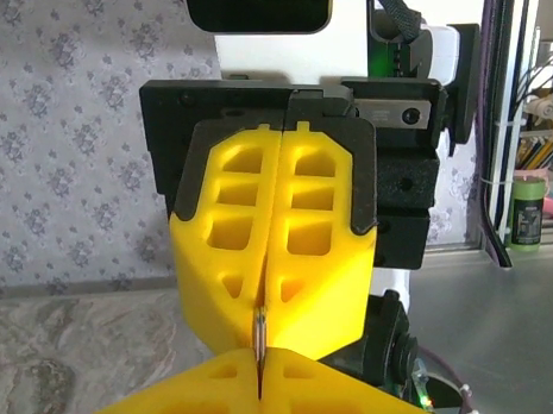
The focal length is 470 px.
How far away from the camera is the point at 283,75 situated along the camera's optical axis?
18.2 cm

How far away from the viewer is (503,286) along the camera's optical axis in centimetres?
66.3

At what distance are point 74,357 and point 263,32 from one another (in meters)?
0.57

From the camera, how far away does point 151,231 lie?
755 millimetres

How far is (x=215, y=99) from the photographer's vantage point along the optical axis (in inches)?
5.93

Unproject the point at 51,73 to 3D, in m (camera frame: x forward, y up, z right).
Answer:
(0.644, 0.191, -0.321)

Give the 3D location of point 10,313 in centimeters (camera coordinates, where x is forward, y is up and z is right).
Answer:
(67.9, -16.1, -40.2)

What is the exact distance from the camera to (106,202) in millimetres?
730

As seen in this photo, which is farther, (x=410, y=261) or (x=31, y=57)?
(x=31, y=57)

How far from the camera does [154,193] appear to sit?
72.8 centimetres

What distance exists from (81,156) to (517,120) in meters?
0.63

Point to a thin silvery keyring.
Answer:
(259,328)

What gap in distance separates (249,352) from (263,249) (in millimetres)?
28

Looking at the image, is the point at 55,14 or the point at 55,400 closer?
the point at 55,400

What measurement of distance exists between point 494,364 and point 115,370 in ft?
1.45

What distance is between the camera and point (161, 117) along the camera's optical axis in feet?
0.51

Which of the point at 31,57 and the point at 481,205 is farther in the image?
the point at 481,205

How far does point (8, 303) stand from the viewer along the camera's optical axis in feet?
2.30
